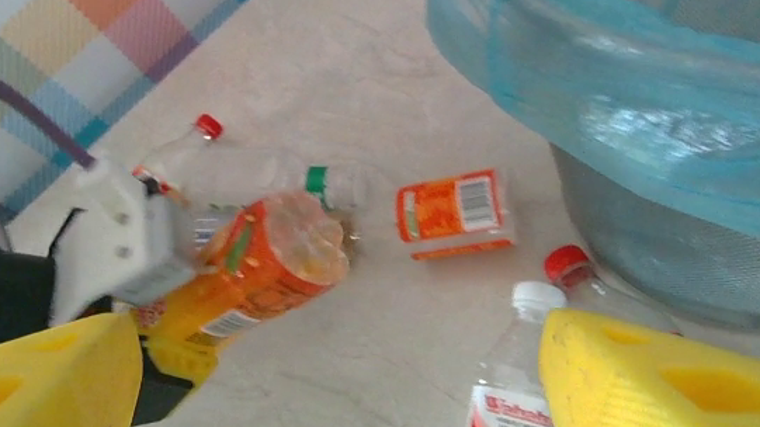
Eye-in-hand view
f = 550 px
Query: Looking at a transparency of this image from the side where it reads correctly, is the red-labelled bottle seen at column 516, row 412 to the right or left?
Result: Right
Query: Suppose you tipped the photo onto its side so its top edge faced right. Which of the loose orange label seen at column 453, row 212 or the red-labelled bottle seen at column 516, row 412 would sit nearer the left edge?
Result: The red-labelled bottle
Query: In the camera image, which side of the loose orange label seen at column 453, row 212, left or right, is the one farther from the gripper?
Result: Right
